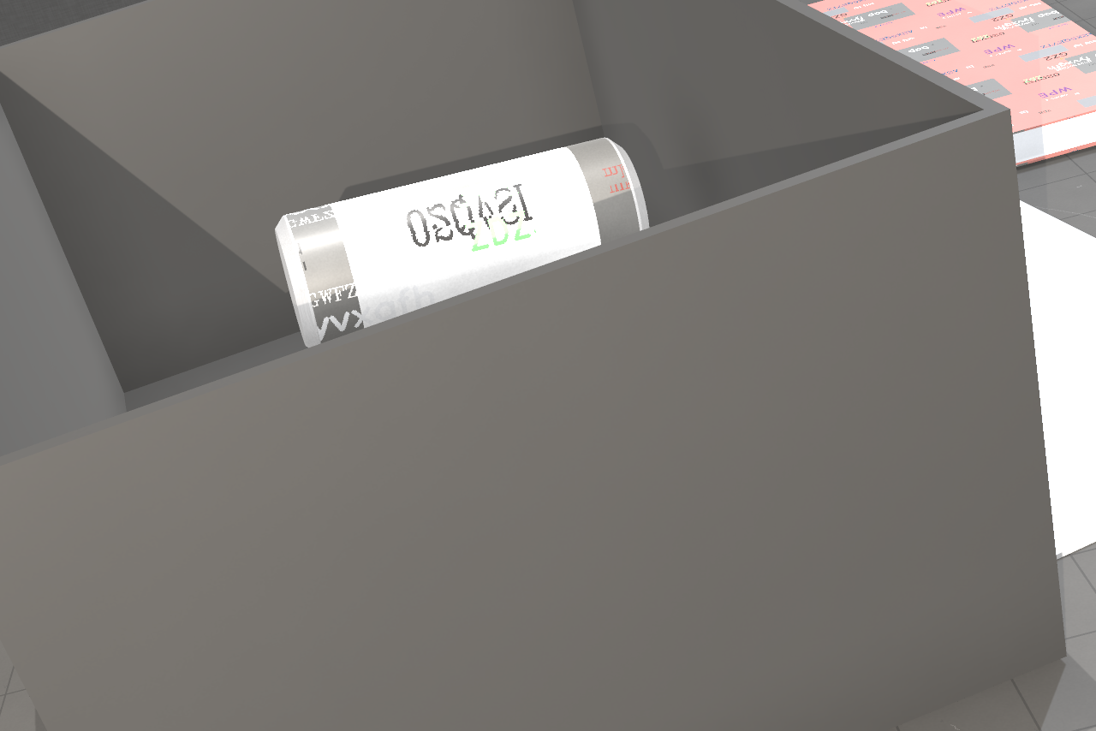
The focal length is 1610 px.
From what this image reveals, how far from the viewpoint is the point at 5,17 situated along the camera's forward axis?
13.312 feet

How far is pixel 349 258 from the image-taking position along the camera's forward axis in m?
0.58

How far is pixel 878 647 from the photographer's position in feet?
1.44

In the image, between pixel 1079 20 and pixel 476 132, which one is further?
pixel 1079 20

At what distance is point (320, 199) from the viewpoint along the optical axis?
2.420ft

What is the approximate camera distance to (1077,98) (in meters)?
0.75

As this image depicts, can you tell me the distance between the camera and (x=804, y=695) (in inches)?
17.31

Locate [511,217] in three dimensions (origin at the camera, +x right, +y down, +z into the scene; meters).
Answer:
(-0.013, -0.054, 0.589)

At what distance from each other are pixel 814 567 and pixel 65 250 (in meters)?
0.42

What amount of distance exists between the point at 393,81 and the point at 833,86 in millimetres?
301

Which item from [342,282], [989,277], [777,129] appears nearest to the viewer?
[989,277]

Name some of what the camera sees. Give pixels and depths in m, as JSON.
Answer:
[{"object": "can", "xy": [453, 234], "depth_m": 0.585}]

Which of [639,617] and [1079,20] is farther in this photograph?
[1079,20]

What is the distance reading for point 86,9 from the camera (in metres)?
4.06

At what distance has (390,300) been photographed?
0.58 m

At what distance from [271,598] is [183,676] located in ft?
0.09

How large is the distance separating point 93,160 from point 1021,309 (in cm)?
43.8

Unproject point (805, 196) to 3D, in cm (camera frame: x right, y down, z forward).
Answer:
(6.0, -3.9, 37.5)
